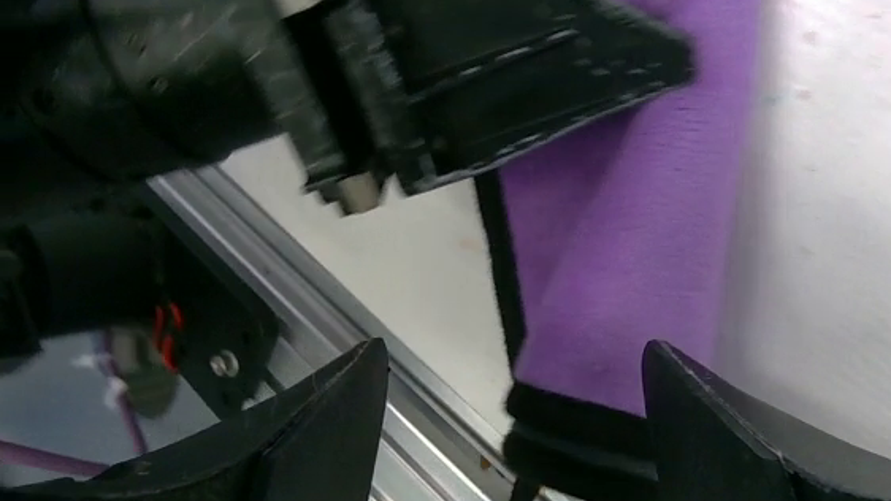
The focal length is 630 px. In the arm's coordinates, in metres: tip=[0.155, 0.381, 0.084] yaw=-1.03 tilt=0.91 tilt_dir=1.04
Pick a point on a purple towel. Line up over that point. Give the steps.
Purple towel: pixel (611, 222)
Where the gripper would land: (559, 339)
Error right in the image: about 0.010 m
Error up in the image: about 0.032 m
Image right, in the arm's axes = (cos(yaw), sin(yaw)) = (cos(-1.03), sin(-1.03)) = (0.515, -0.857)
Image up, in the arm's axes = (-sin(yaw), cos(yaw)) = (0.857, 0.515)
Move = error right * image right + error up * image up = 0.010 * (0.515, -0.857) + 0.032 * (0.857, 0.515) = (0.033, 0.008) m
Target = tip + move = (0.155, 0.381) + (0.033, 0.008) = (0.188, 0.389) m
Distance to move = sqrt(0.033^2 + 0.008^2) = 0.034 m
Lined up before moving (within 0.02 m)? 0.034 >= 0.02, so no
